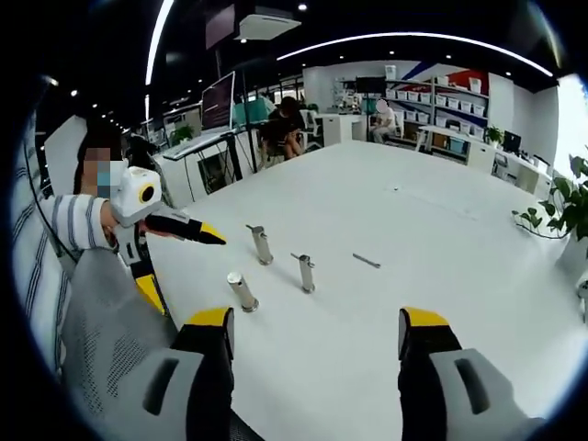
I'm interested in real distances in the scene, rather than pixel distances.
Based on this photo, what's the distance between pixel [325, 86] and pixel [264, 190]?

6.142 m

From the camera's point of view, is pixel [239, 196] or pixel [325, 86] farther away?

pixel [325, 86]

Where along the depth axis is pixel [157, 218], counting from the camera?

0.220 m

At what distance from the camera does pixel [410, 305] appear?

0.221 m

